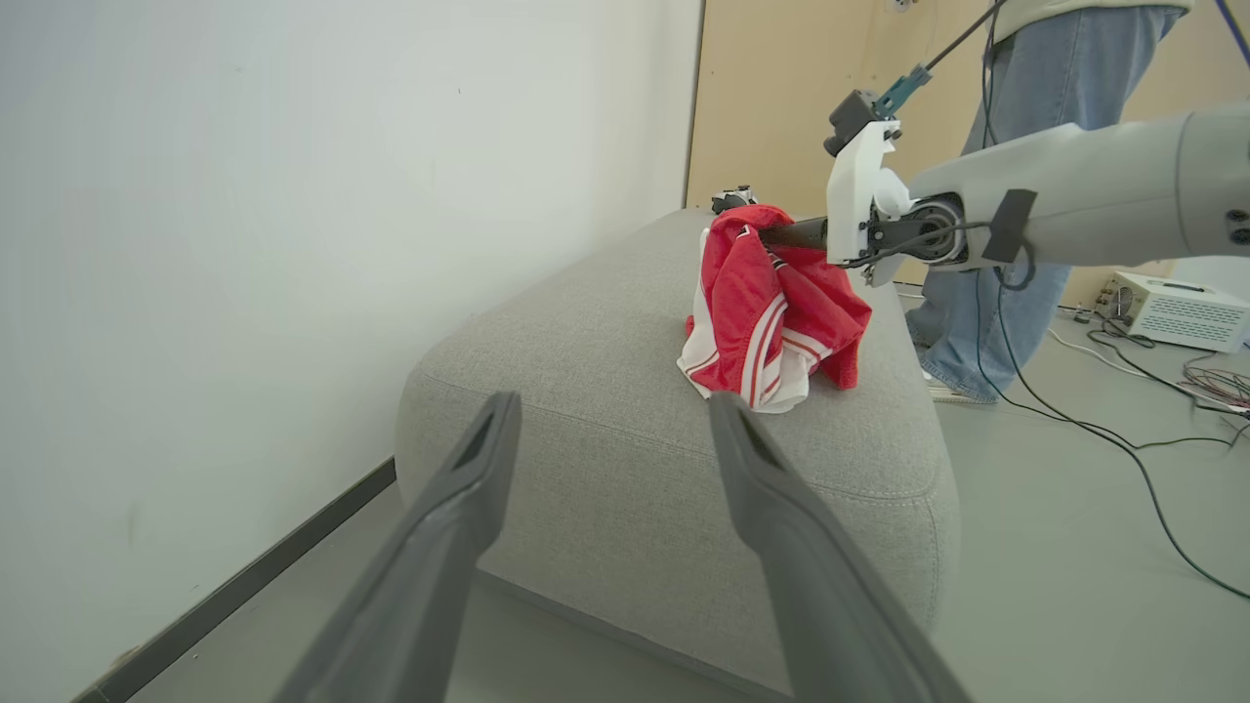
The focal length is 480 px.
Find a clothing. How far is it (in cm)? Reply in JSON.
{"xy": [778, 320], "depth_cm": 42.0}
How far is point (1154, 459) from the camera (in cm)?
100.9
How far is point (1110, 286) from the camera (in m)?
1.725
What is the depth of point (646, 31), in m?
1.434
